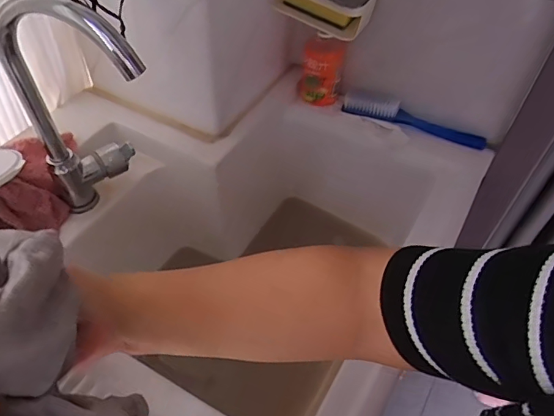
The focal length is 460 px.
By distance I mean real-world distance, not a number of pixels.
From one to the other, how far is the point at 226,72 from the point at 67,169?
0.297m

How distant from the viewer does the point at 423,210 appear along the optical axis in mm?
775

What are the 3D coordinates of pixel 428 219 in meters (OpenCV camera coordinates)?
(0.261, 0.020, 0.784)

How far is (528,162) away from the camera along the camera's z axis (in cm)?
72.8

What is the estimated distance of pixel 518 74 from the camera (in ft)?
2.041

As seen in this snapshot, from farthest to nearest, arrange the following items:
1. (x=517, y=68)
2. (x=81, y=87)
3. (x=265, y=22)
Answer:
(x=81, y=87) → (x=265, y=22) → (x=517, y=68)

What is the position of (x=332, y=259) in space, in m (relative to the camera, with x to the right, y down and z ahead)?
(0.044, 0.040, 0.357)

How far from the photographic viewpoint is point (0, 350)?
0.191 m

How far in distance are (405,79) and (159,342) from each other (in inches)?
22.29

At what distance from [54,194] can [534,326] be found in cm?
58.9

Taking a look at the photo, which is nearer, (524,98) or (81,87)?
(524,98)

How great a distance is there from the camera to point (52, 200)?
62.0cm

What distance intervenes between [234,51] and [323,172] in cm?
26.8

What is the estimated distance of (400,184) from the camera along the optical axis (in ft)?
2.503

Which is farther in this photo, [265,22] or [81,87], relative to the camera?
[81,87]

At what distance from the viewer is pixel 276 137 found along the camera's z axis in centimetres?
83.6

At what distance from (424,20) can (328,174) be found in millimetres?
300

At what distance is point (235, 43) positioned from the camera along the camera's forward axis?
2.290 ft

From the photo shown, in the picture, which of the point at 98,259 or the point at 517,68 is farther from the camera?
the point at 98,259

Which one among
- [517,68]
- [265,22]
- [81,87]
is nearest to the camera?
[517,68]

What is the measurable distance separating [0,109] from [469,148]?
2.313 feet

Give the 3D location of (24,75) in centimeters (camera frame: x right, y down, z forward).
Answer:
(-27.6, -14.5, 49.8)

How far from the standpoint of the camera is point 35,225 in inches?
23.38
